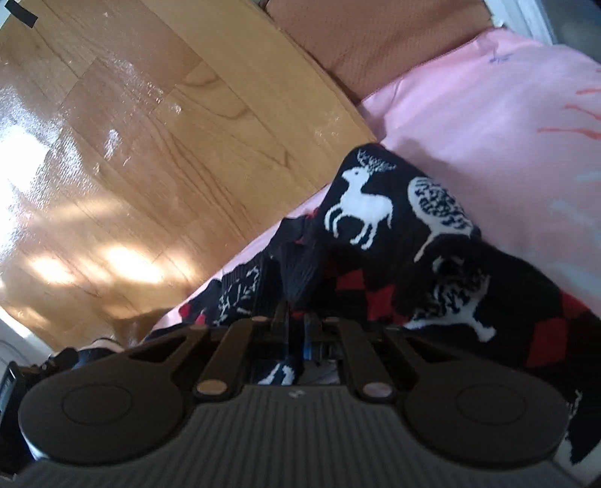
(1) How far off is the surface at (201, 37) from whoever took this picture? A rough figure will do.
Solution: 21 cm
(2) How far off is the surface at (73, 123) from whoever took this picture? A rough figure will do.
Solution: 22 cm
(3) How far off is the surface at (157, 365) from whoever took this picture? A rough figure will do.
Solution: 6 cm
(4) How far off is the surface at (335, 104) from whoever took this picture? A rough figure will do.
Solution: 25 cm
(5) How far off is the surface at (102, 214) from whoever took this picture? A rough figure will do.
Solution: 28 cm
(6) How far off is the surface at (189, 94) from whoever took this picture? A rough figure will do.
Solution: 24 cm
(7) So how far away from us is the surface at (231, 333) in this picture? A rough figure will do.
Solution: 9 cm
(8) Please compute the straight-line distance between the surface at (335, 104) and the surface at (201, 37). A rough figure will do.
Solution: 15 cm
